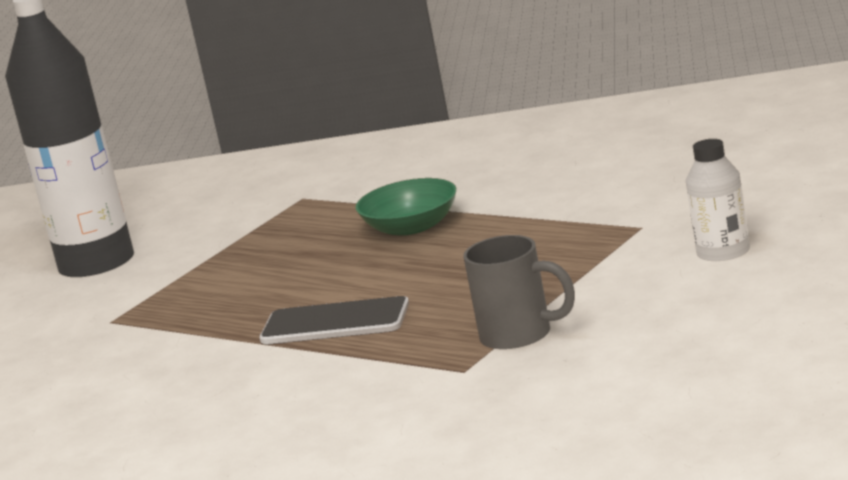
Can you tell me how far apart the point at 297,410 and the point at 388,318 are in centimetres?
17.4

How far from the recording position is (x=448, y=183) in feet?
7.679

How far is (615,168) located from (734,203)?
0.319 metres

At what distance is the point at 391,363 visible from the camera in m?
2.021

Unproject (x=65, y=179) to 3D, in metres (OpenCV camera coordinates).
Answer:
(-0.390, -0.066, 2.334)

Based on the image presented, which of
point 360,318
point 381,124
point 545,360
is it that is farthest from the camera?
point 381,124

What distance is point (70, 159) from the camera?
2.327 m

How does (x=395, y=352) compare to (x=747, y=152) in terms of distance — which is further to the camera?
(x=747, y=152)

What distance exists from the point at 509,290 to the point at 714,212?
238 mm

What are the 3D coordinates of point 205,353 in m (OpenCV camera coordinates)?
(-0.216, 0.112, 2.123)

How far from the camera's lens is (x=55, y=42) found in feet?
7.556

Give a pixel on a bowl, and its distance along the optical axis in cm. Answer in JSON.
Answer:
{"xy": [407, 205], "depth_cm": 236.6}

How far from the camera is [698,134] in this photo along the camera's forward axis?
7.981 feet

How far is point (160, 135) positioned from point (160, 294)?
9.545 ft

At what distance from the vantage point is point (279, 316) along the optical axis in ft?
7.057

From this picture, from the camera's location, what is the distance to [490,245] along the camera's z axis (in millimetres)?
2029

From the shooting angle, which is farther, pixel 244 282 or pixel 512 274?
pixel 244 282

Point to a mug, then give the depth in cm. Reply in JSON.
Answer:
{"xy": [512, 291], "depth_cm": 197.8}

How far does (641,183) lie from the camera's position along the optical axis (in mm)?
2326
